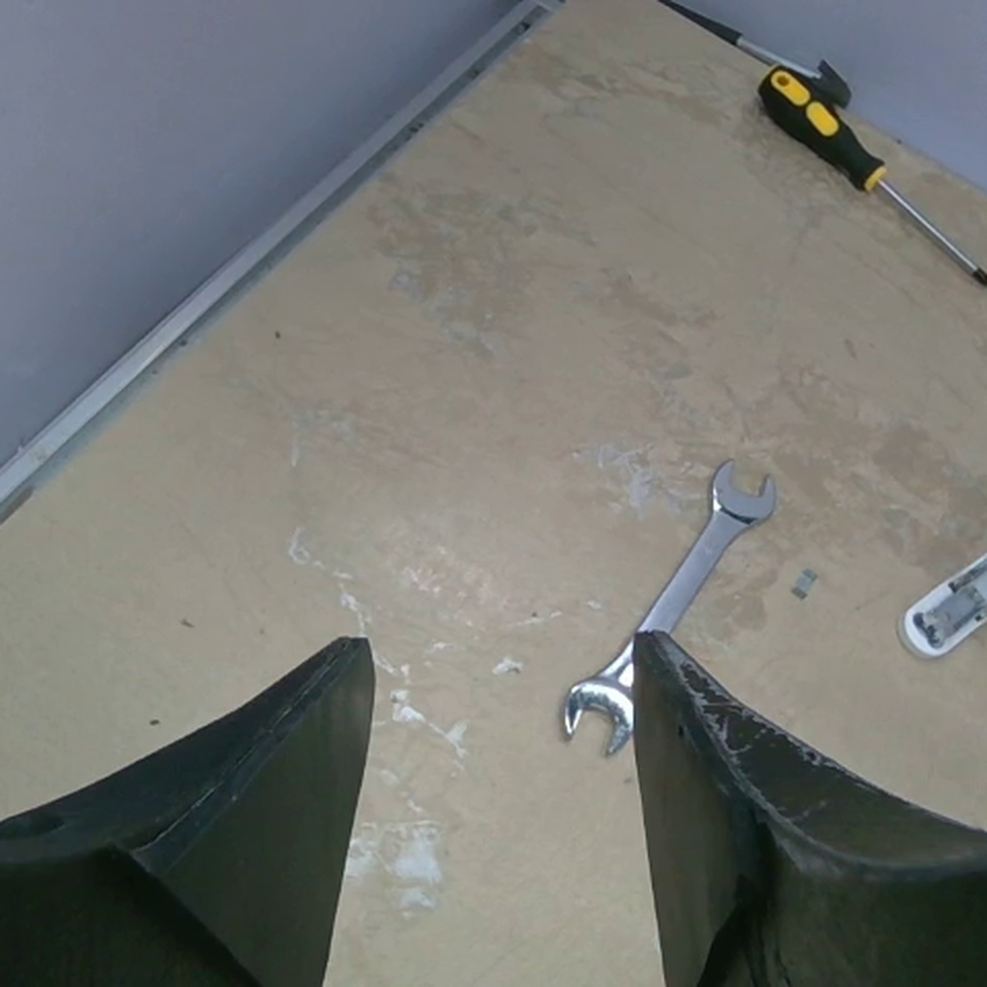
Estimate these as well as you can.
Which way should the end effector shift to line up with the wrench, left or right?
right
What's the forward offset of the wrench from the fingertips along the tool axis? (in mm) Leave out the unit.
121
